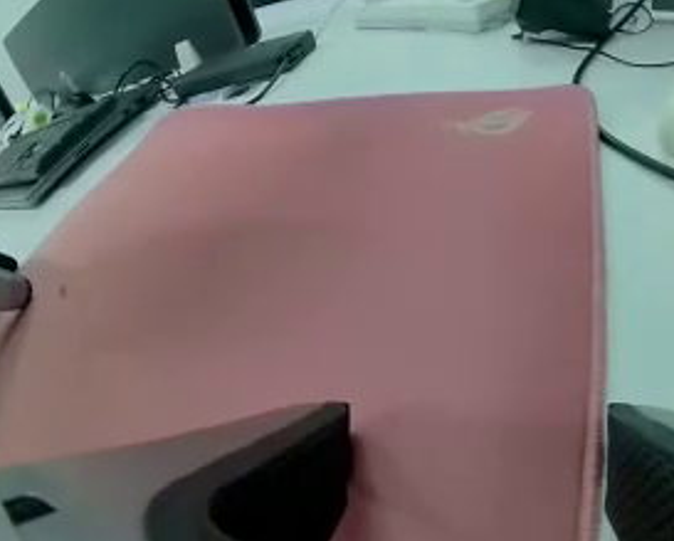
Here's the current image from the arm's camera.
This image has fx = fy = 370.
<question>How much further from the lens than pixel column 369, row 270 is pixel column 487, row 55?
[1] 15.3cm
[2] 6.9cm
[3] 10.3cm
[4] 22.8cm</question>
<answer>1</answer>
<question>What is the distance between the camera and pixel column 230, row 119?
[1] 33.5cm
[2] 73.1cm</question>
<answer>1</answer>
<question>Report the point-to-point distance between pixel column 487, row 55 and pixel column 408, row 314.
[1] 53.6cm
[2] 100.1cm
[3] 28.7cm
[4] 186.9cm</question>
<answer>3</answer>
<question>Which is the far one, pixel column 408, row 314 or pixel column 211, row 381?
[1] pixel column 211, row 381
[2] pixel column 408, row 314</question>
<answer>1</answer>
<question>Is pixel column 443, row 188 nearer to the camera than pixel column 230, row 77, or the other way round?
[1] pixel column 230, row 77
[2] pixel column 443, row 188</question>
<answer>2</answer>
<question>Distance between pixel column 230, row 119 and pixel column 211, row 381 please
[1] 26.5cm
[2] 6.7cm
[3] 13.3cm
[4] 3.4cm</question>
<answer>1</answer>
